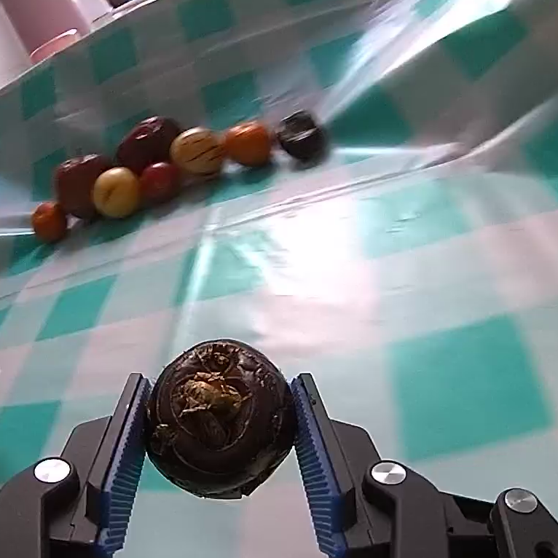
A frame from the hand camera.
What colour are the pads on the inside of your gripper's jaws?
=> The pads are blue.
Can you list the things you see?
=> I see my gripper's jaws, a dark round fruit between them, a row of assorted fruits, and a checkered plastic tablecloth.
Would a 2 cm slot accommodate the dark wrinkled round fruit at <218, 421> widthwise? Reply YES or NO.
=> NO.
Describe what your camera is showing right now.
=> My gripper is holding a dark, round fruit with a dried stem end above a shiny checkered cloth, with a group of red, yellow, orange and dark fruits lying farther back.
